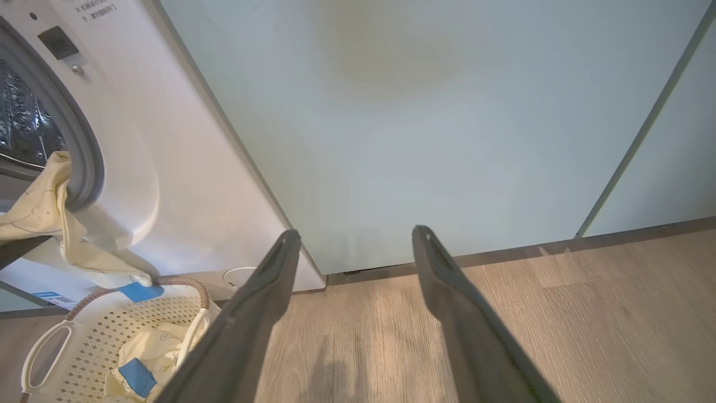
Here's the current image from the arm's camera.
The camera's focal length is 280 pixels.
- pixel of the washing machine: <184, 168>
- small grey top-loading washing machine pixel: small grey top-loading washing machine not visible
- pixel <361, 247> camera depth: 41.5 centimetres
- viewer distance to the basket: 49.9 centimetres
